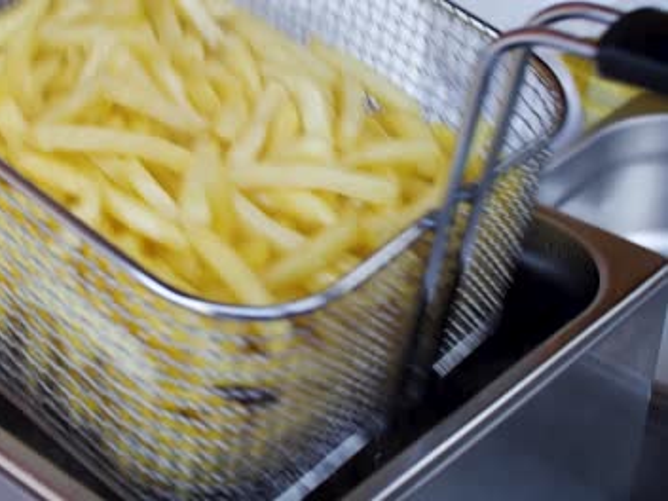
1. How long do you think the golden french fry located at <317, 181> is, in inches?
Roughly 2.8 in
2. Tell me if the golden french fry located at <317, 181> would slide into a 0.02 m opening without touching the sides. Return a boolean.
True
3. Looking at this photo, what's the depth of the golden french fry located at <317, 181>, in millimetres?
Roughly 762 mm
